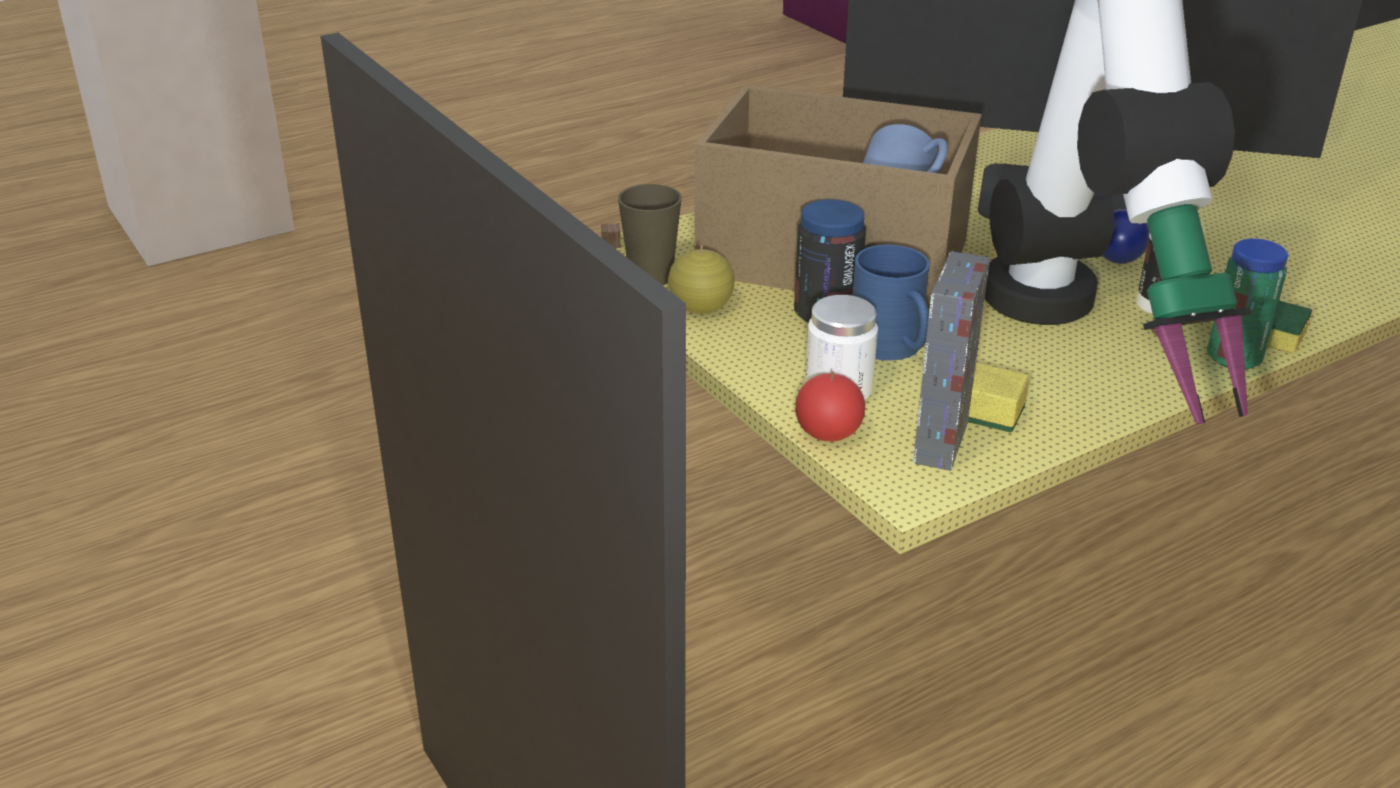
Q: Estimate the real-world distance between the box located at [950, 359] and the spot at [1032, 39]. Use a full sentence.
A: The 3D distance between the box located at [950, 359] and the spot at [1032, 39] comes to 0.66 m.
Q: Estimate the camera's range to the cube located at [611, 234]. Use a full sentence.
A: The cube located at [611, 234] lies at roughly 1.75 m from the camera.
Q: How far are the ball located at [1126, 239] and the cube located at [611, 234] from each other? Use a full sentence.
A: distance from the ball located at [1126, 239] to the cube located at [611, 234] is roughly 0.63 m
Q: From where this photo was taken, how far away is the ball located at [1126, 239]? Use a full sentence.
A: Seen from the camera, the ball located at [1126, 239] lies at a depth of 1.69 m.
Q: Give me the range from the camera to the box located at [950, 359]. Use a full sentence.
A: From the lens, the box located at [950, 359] is about 1.30 m away.
